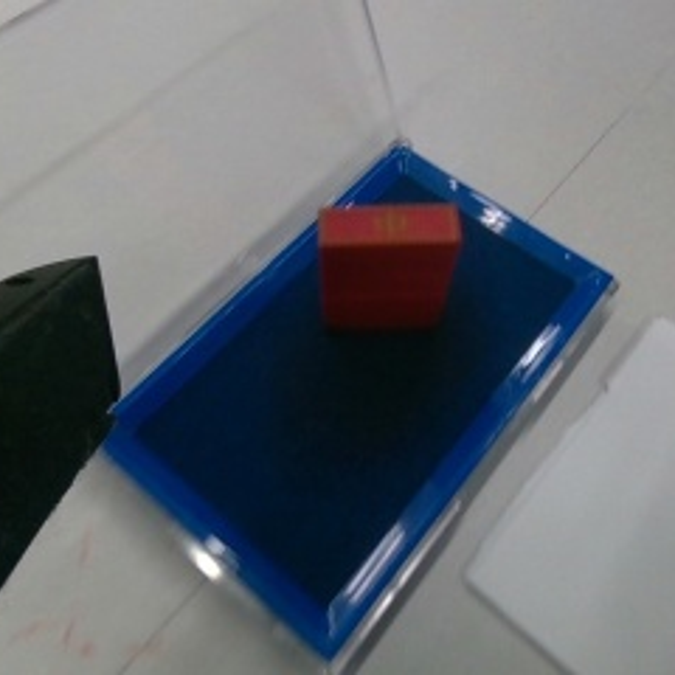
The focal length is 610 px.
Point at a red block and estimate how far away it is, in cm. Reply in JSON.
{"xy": [389, 246], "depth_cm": 13.8}
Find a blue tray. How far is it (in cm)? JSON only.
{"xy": [305, 437], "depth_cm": 15.9}
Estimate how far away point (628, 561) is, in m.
0.160
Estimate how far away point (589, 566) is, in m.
0.159
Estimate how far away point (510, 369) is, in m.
0.170
